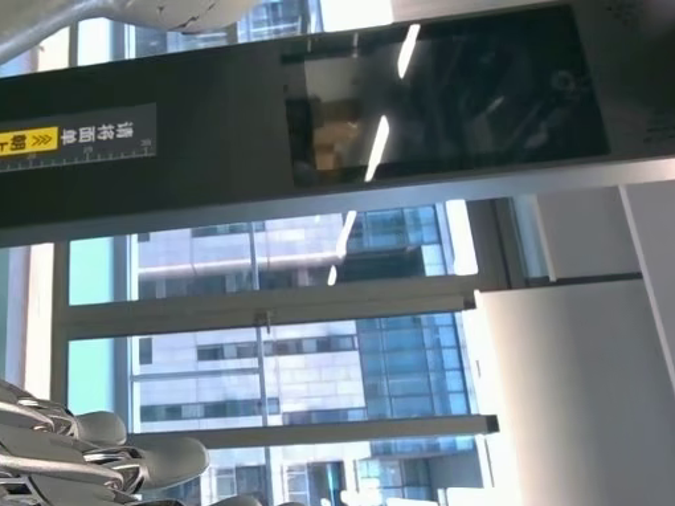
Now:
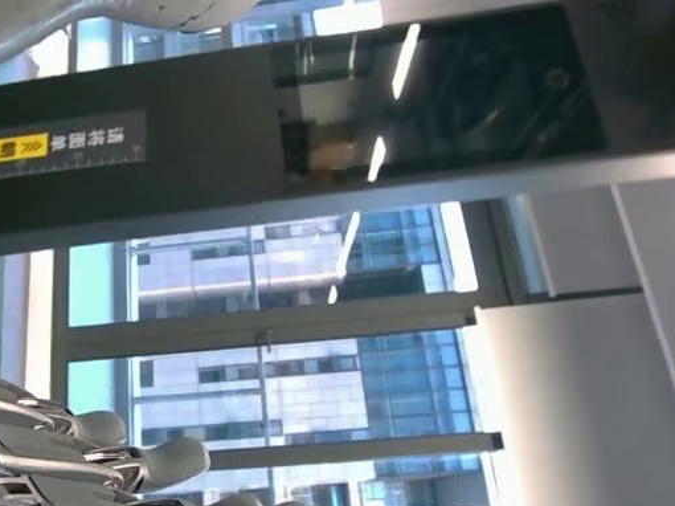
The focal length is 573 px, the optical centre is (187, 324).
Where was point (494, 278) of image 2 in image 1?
[494, 262]
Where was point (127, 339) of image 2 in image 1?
[127, 318]
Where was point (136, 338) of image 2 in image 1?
[136, 317]
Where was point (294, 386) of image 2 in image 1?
[292, 364]
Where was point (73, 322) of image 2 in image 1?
[73, 301]
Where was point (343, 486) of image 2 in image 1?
[338, 464]
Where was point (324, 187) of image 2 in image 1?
[331, 184]
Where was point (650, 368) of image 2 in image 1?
[646, 354]
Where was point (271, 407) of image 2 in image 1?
[269, 385]
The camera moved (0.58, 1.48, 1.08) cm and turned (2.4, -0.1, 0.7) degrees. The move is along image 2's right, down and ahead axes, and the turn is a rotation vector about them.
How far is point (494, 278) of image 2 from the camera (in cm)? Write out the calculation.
In image 1: (494, 262)
Lens distortion: small
With the camera's turn undone = (494, 262) rotated by (-2.4, 0.1, -0.7) degrees = (493, 282)
Disparity in y = 282 − 278 = 4 px, too small to triangulate
Depth by eye ≈ 233.5 cm
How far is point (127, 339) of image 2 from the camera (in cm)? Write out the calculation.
In image 1: (127, 318)
Lens distortion: small
With the camera's turn undone = (127, 318) rotated by (-2.4, 0.1, -0.7) degrees = (128, 343)
Disparity in y = 343 − 339 = 4 px, too small to triangulate
Depth by eye ≈ 249.3 cm
